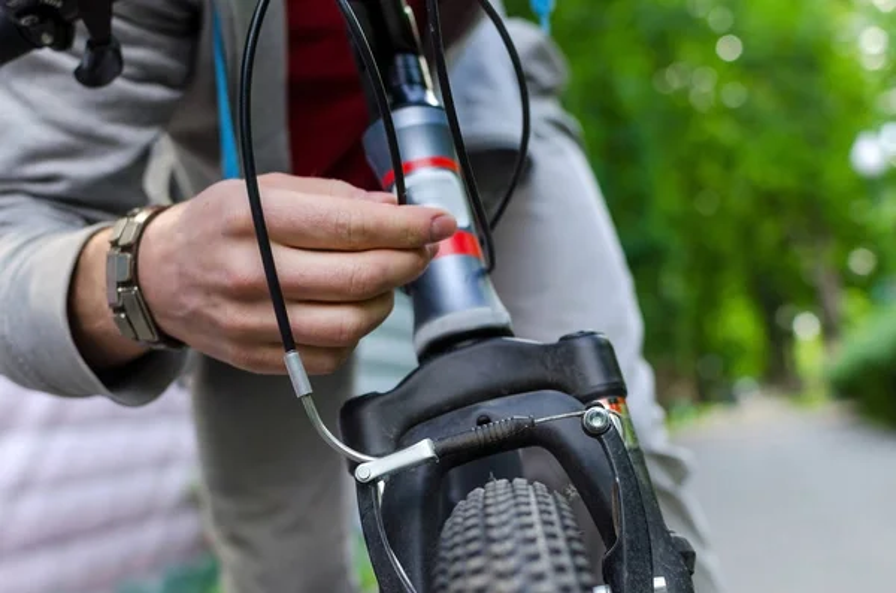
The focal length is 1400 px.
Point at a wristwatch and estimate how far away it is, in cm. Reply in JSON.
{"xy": [129, 283], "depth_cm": 67.5}
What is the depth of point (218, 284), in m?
0.637
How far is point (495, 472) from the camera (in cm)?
64.0
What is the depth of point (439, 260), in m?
0.660
